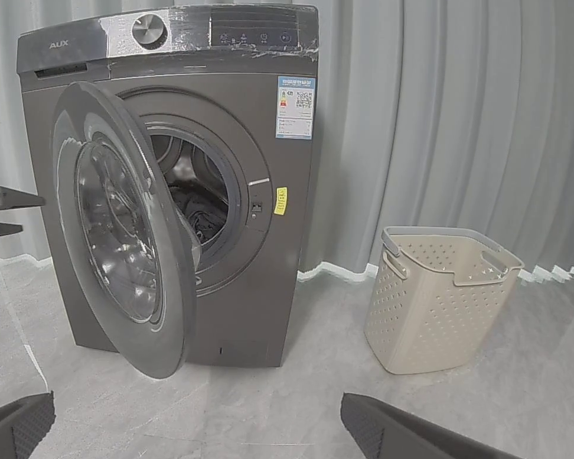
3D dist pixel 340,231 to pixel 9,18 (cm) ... 159.5
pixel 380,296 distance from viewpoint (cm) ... 90.8
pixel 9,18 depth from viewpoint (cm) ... 70.7
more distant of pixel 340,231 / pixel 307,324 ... pixel 340,231
